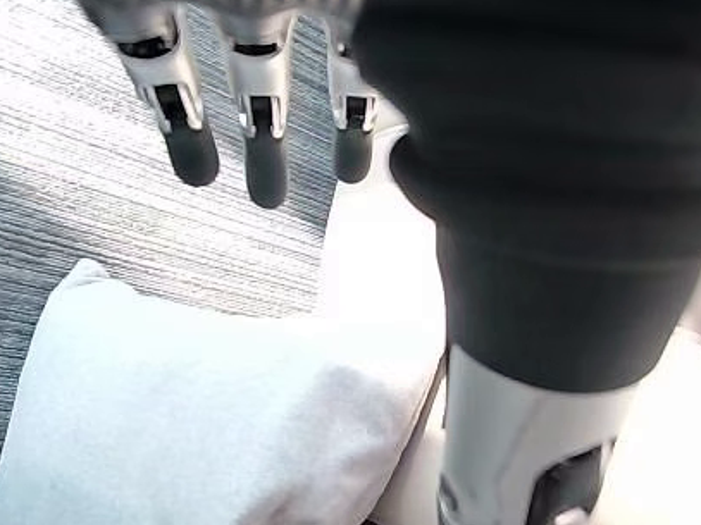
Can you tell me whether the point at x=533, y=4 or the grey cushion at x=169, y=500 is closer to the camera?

the point at x=533, y=4

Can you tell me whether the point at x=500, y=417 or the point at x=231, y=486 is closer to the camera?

the point at x=500, y=417

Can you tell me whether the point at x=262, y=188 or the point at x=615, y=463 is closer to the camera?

the point at x=262, y=188

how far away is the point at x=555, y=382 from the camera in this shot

6.3 centimeters

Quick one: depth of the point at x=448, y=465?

7.9 centimeters

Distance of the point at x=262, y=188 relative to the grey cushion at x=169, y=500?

26.1 centimeters

